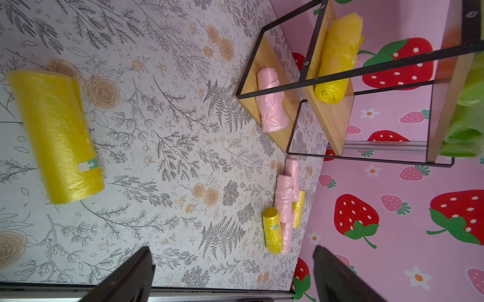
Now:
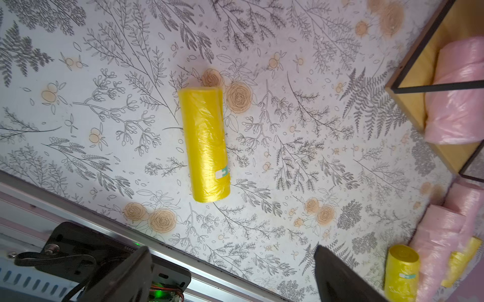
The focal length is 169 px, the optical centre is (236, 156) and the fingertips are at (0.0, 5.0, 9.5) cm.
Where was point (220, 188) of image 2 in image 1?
[88, 182]
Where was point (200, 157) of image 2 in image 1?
[53, 149]
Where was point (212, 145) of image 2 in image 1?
[69, 134]
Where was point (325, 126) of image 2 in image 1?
[196, 122]
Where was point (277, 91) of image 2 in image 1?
[146, 90]
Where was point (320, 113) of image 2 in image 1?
[190, 111]
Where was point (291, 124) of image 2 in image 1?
[165, 120]
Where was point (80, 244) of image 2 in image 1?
out of view
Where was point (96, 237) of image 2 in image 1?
out of view
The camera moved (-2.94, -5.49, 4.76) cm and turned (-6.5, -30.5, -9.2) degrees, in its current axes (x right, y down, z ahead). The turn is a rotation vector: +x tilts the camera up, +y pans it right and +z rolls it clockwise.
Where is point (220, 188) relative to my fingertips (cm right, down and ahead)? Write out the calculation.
Same point in image 1: (88, 182)
Lens distortion: small
Corrected for the turn = (88, 182) rotated by (6.5, 30.5, 9.2) degrees = (204, 146)
Shift in y = 146 - 188 = -42 px
Pixels from centre = 146 - 156 = -10 px
Depth = (focal length * move down - pixels from centre * move ahead) / shift = (169 * (-5.49) - (-10) * 4.76) / (-42) = (-927.81 - (-47.6)) / (-42) = -880.21 / (-42) = 21.0 cm
Right of the camera ≈ -1.9 cm
Down from the camera ≈ 3.7 cm
From the fingertips = (right, down, depth) - fingertips = (-1.9, 3.7, 21.0) - (0.0, 5.0, 9.5) = (-1.9, -1.3, 11.5) cm
Would the fingertips close on that exact spot? no
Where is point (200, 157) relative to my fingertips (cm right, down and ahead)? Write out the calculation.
Same point in image 1: (53, 149)
Lens distortion: small
Corrected for the turn = (53, 149) rotated by (6.5, 30.5, 9.2) degrees = (187, 119)
Shift in y = 119 - 157 = -38 px
Pixels from centre = 119 - 156 = -37 px
Depth = (focal length * move down - pixels from centre * move ahead) / shift = (169 * (-5.49) - (-37) * 4.76) / (-38) = (-927.81 - (-176.12)) / (-38) = -751.69 / (-38) = 19.8 cm
Right of the camera = (x - centre x) * depth / focal length = (200 - 236) * 19.8 / 169 = -4.2 cm
Down from the camera = (y - centre y) * depth / focal length = (157 - 156) * 19.8 / 169 = 0.1 cm
From the fingertips = (right, down, depth) - fingertips = (-4.2, 0.1, 19.8) - (0.0, 5.0, 9.5) = (-4.2, -4.9, 10.3) cm
Would the fingertips close on that exact spot? no
